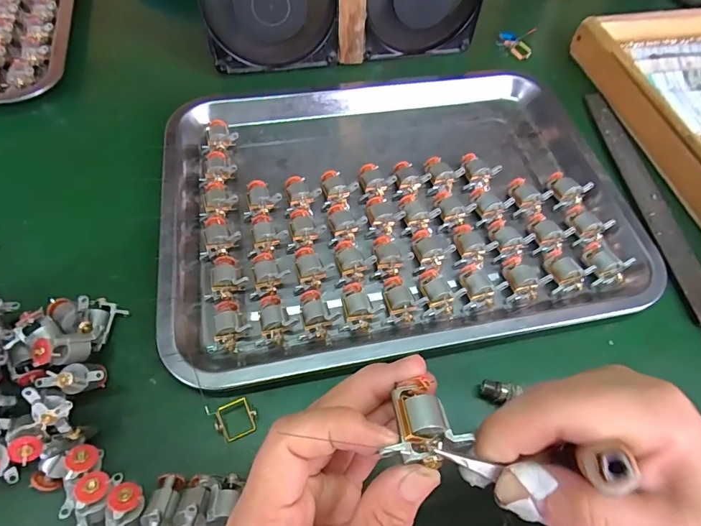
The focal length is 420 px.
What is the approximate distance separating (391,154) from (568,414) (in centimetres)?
28.0

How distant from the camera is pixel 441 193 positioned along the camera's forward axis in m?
0.34

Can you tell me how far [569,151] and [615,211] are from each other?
72 mm

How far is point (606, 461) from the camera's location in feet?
0.41

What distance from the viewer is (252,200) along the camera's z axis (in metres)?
0.33

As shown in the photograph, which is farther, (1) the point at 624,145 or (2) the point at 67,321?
(1) the point at 624,145

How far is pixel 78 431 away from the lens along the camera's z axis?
0.23m

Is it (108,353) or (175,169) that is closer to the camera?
(108,353)

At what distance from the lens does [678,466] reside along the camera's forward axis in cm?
13.6

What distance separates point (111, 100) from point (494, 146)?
377 millimetres

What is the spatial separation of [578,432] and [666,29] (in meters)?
0.51

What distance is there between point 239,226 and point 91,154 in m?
0.18

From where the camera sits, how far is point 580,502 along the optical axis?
133 mm

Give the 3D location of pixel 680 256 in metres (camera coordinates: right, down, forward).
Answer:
(0.254, -0.005, 0.315)

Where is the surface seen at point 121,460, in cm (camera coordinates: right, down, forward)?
(-12.8, 11.1, 24.4)

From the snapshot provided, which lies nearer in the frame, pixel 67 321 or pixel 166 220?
pixel 67 321

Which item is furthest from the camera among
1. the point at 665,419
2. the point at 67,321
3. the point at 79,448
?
the point at 67,321

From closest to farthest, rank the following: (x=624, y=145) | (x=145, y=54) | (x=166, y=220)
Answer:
1. (x=166, y=220)
2. (x=624, y=145)
3. (x=145, y=54)

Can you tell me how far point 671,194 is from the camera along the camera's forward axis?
35.8cm

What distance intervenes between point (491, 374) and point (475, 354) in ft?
0.05

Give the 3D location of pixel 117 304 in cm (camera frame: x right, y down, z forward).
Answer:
(-15.6, 2.8, 29.2)

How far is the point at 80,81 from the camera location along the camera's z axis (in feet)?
1.45

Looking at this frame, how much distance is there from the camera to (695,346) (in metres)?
0.28
